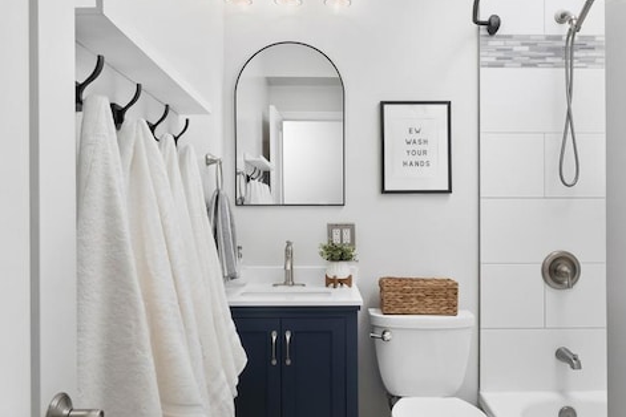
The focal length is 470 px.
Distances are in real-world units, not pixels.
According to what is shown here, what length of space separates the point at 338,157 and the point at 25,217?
1.81 m

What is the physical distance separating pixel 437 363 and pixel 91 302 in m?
1.60

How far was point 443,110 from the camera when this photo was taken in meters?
2.28

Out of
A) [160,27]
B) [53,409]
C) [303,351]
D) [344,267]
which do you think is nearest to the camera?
[53,409]

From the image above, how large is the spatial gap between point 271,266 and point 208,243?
1.02 meters

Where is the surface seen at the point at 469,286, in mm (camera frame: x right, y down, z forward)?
(759, 376, 2243)

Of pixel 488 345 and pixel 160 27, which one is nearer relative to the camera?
pixel 160 27

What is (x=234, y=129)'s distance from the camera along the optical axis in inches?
92.1

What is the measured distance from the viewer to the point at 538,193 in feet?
7.31

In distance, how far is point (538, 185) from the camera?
7.30 ft

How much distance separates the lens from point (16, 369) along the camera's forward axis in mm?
536

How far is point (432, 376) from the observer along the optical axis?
2000mm

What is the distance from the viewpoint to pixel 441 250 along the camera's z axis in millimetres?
2258

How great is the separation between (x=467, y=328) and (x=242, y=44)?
1.69 m

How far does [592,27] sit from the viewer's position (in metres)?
2.25

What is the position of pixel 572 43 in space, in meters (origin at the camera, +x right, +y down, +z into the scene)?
(1.17, -0.74, 2.12)

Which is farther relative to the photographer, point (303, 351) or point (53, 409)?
point (303, 351)

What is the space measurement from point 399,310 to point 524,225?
29.3 inches

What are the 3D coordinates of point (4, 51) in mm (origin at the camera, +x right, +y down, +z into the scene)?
(-339, -173, 538)

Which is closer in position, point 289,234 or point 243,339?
point 243,339

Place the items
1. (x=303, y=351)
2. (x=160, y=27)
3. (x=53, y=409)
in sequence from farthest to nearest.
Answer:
1. (x=303, y=351)
2. (x=160, y=27)
3. (x=53, y=409)

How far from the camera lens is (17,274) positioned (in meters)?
0.55

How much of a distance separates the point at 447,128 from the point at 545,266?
0.81m
